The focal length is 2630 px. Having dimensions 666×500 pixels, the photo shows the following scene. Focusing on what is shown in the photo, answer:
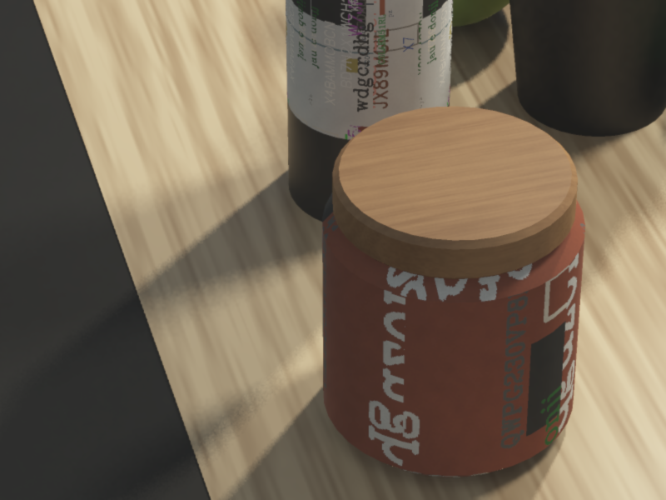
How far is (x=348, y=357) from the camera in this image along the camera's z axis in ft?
2.78

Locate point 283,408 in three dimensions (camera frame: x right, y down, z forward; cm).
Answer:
(-1.7, 5.4, 89.1)

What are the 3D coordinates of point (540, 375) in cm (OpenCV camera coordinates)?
(6.6, 4.0, 84.3)

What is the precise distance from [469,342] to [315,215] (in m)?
0.17

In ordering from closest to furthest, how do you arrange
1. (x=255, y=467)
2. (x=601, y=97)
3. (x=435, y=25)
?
(x=255, y=467) → (x=435, y=25) → (x=601, y=97)

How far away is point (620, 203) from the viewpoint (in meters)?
0.99

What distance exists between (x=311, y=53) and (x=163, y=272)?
9.6 cm

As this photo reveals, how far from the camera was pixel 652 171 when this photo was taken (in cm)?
100.3

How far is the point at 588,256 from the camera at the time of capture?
3.148 ft

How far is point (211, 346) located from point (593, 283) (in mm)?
141

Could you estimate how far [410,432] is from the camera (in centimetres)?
84.7

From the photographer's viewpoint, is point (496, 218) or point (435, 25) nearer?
point (496, 218)

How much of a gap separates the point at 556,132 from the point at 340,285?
21.5 centimetres

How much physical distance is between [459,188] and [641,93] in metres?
0.20

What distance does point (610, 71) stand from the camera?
99.9 cm

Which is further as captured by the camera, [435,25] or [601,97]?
[601,97]

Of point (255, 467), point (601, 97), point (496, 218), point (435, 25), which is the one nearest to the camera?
point (496, 218)

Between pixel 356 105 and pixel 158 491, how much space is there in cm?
16.6

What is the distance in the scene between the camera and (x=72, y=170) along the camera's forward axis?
1.00m

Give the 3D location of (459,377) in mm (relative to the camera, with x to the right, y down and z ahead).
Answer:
(40, 40, 830)

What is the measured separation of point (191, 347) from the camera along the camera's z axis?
3.012 ft

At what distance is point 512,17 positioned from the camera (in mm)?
1017
